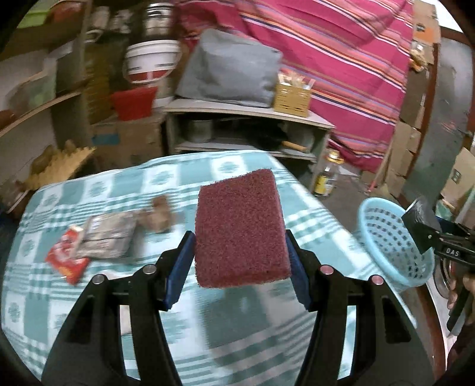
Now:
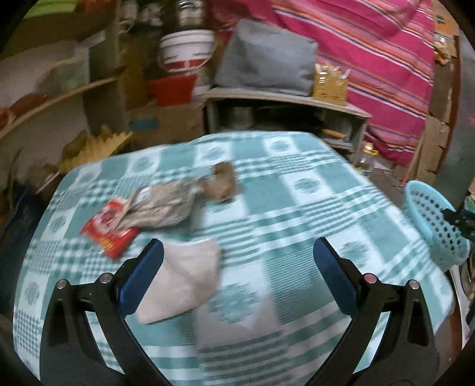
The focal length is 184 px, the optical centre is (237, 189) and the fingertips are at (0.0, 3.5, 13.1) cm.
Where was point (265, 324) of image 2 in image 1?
[194, 348]
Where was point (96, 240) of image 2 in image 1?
[57, 267]
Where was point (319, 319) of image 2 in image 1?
[244, 346]
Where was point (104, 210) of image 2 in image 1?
[63, 238]
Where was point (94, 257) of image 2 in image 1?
[58, 281]
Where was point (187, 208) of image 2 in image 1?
[126, 243]
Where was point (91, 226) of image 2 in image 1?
[53, 254]
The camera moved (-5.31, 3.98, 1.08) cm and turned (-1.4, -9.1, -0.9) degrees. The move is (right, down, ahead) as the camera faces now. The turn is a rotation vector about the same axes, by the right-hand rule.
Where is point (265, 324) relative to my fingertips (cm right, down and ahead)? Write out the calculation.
Same point in image 1: (194, 348)
Lens distortion: too large to triangulate
Estimated depth ≈ 13.8 cm
Right of the camera ≈ 2.7 cm
Down from the camera ≈ 12.9 cm
From the fingertips = (right, down, depth) - fingertips = (2.7, 12.9, 13.8) - (0.0, 3.5, 13.1) = (2.7, 9.4, 0.7) cm
Would the fingertips close on that exact spot? no
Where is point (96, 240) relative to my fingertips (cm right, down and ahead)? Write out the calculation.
Same point in image 1: (57, 267)
Lens distortion: too large to triangulate
Estimated depth ≈ 17.1 cm
Right of the camera ≈ -17.4 cm
Down from the camera ≈ 6.3 cm
From the fingertips = (right, down, depth) - fingertips = (-17.4, 6.3, 17.1) - (0.0, 3.5, 13.1) = (-17.4, 2.8, 4.0) cm
Would the fingertips close on that exact spot? no
